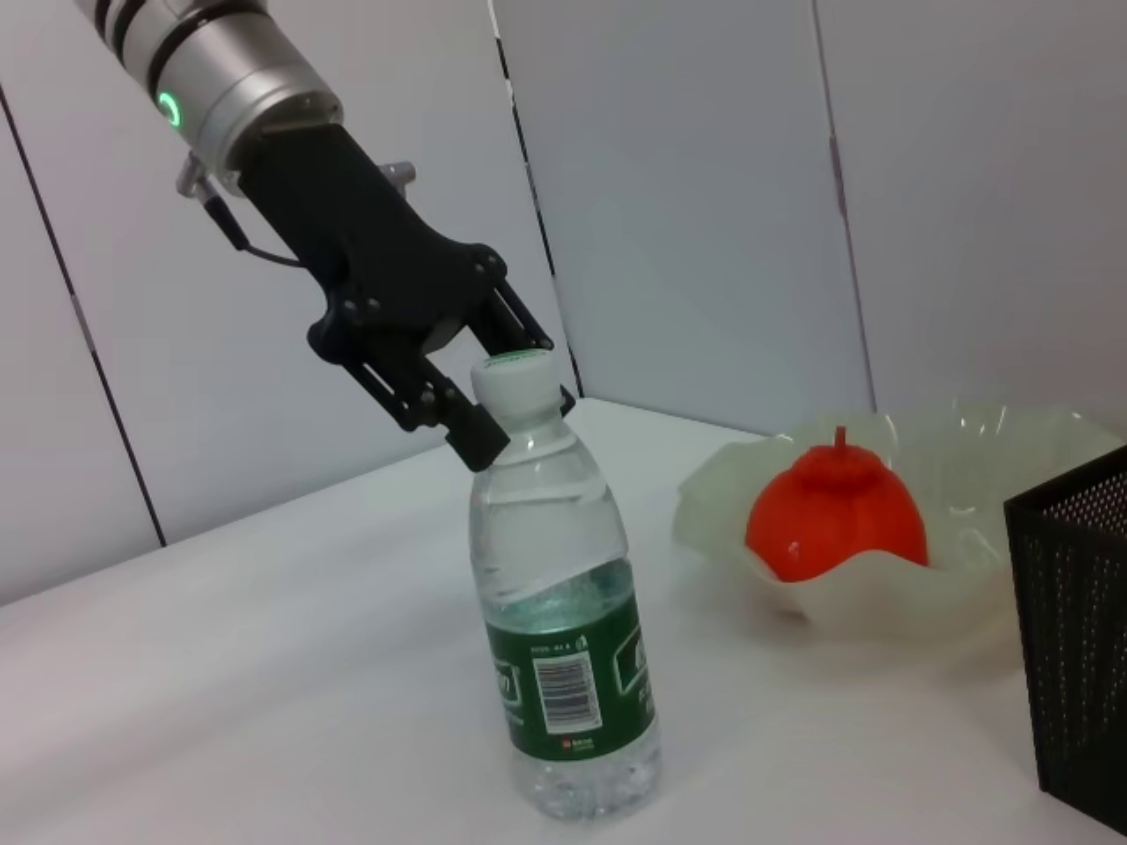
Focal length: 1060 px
Question: Would a small pan to the right move the fruit plate at pixel (964, 456) closer to the edge of the picture? Format: JSON
Answer: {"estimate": "no"}

Question: If the robot turned its wrist camera as little as possible so that the fruit plate at pixel (964, 456) ended up dead centre, would it turn right or left? Format: JSON
Answer: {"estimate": "right"}

